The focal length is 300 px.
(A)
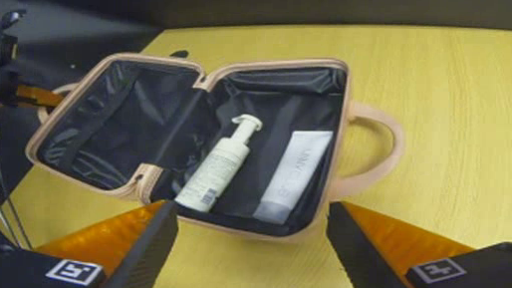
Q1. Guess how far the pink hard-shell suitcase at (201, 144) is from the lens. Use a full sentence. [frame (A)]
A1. The pink hard-shell suitcase at (201, 144) lies at roughly 0.455 metres from the camera.

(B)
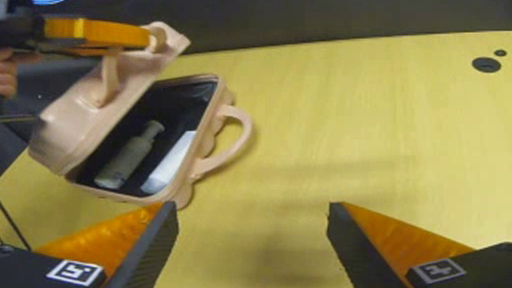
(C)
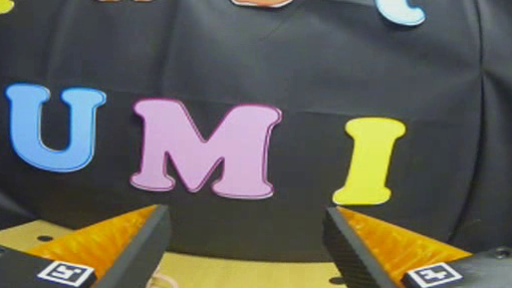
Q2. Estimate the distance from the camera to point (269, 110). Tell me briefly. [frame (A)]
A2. The camera depth at point (269, 110) is 0.470 metres.

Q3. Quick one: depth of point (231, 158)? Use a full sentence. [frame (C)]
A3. The estimated depth of point (231, 158) from the camera is 0.724 metres.

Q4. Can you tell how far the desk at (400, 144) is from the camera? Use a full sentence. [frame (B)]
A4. Measured from the camera, the desk at (400, 144) is 0.390 metres away.

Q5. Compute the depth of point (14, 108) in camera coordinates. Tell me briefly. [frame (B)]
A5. Looking through the camera, point (14, 108) is about 0.731 metres away.

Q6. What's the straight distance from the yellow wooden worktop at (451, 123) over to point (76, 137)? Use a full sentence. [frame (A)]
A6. Measured point to point, the yellow wooden worktop at (451, 123) and point (76, 137) are 0.610 metres apart.

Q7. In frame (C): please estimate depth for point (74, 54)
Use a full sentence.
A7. Judging by eye, point (74, 54) is 0.688 metres from the camera.

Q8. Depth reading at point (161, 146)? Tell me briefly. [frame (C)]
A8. Along the camera's viewing axis, point (161, 146) is 0.717 metres out.

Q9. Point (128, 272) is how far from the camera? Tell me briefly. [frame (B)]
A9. The distance between the lens and point (128, 272) is 0.084 metres.

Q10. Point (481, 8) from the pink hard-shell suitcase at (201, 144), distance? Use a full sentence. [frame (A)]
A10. In the real scene, point (481, 8) and the pink hard-shell suitcase at (201, 144) are separated by 0.562 metres, point to point.

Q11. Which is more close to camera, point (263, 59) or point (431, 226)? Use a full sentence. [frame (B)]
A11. Of point (263, 59) and point (431, 226), the lower depth value goes to point (431, 226).

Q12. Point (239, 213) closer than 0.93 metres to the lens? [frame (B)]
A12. yes

